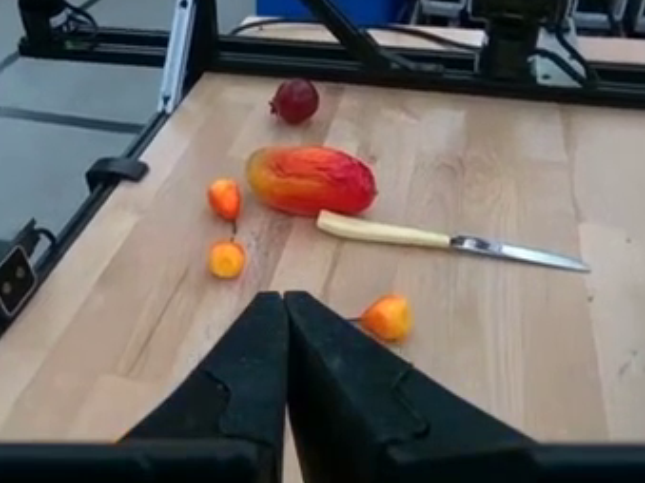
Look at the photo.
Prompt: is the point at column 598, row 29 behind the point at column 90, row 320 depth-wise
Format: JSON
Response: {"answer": true}

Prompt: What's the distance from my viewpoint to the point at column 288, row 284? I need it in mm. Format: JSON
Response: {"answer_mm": 500}

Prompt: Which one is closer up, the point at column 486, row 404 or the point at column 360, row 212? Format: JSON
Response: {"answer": "point at column 486, row 404"}

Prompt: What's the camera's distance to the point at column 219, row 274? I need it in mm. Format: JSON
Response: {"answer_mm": 490}

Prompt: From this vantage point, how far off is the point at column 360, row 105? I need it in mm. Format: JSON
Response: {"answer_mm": 713}

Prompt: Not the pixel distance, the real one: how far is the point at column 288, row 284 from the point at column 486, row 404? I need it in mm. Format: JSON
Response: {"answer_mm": 167}

